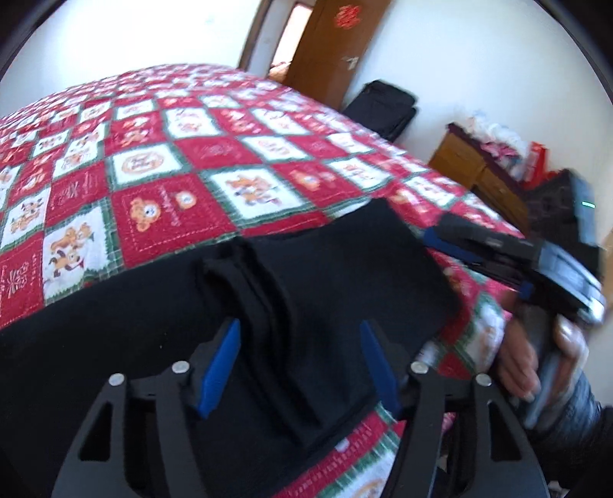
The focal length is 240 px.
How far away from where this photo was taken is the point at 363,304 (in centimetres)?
15.2

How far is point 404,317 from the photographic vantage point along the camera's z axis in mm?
158

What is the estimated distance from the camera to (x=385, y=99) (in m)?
1.659

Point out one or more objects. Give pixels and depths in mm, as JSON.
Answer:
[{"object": "black pants", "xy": [337, 276], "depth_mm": 156}, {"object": "bed", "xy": [161, 184], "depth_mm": 194}]

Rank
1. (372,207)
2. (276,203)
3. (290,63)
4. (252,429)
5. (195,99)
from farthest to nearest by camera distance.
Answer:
(290,63)
(195,99)
(276,203)
(372,207)
(252,429)

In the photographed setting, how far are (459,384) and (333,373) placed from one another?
3.08 inches

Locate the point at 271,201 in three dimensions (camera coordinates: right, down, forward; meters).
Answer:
(-0.028, -0.060, 0.230)

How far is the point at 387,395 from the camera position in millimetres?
68

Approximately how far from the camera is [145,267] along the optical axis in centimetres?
12.0

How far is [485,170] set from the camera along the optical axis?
38.11 inches

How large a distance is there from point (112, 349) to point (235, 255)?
94mm

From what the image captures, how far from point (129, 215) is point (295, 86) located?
2961 millimetres

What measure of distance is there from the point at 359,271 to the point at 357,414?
0.327 ft

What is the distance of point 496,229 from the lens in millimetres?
289

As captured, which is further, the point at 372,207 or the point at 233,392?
the point at 372,207

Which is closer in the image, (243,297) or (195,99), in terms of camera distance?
(243,297)

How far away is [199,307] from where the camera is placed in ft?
0.409

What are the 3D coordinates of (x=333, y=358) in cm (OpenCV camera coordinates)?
(2.1, 5.7, 12.9)
